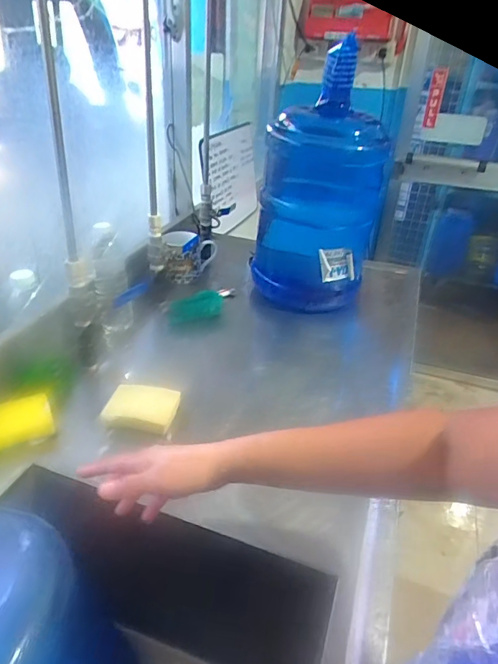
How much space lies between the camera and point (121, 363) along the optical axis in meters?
0.871

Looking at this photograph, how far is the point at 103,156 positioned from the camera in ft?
3.153

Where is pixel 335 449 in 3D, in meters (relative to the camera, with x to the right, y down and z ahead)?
(0.082, 0.111, 0.440)

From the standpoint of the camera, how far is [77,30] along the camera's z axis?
6.291 ft

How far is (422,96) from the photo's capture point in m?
2.200

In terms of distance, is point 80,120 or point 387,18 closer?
point 80,120

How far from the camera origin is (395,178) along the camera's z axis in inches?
75.25

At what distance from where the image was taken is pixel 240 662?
736 mm

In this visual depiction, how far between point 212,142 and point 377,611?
118.7 centimetres

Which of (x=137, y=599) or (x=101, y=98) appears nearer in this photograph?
(x=137, y=599)

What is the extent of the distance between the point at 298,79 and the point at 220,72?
0.648 m

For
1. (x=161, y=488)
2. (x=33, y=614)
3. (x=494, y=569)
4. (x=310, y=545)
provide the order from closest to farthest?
(x=494, y=569)
(x=33, y=614)
(x=161, y=488)
(x=310, y=545)

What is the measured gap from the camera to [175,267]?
1043 mm

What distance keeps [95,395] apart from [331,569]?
0.466 meters

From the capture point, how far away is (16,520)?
1.436ft

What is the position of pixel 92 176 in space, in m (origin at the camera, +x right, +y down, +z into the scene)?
(-0.307, -0.307, 0.916)

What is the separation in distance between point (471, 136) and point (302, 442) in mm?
1740

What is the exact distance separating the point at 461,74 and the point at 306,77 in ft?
3.239

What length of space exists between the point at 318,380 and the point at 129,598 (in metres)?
0.476

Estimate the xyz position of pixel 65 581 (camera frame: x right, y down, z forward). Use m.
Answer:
(-0.155, 0.212, 0.395)

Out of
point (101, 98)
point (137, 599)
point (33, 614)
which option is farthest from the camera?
point (101, 98)

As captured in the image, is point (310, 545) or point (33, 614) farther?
point (310, 545)

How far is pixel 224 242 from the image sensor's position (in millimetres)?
1271
